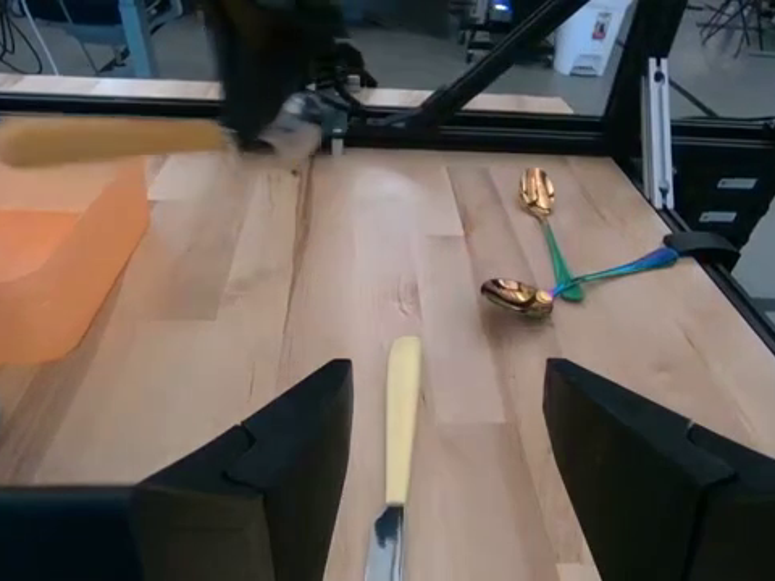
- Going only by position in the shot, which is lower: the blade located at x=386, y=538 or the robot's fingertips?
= the blade located at x=386, y=538
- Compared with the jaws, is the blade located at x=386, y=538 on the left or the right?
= left
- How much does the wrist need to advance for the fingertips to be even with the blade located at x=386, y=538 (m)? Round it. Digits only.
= 0.09
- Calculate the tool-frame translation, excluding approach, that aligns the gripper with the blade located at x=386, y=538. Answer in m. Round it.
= 0.02 left; 0.13 down
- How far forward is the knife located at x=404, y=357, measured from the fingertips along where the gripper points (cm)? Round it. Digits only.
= 19
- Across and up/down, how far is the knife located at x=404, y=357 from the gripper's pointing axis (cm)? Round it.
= 1 left; 9 down
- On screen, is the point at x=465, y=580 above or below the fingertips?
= below
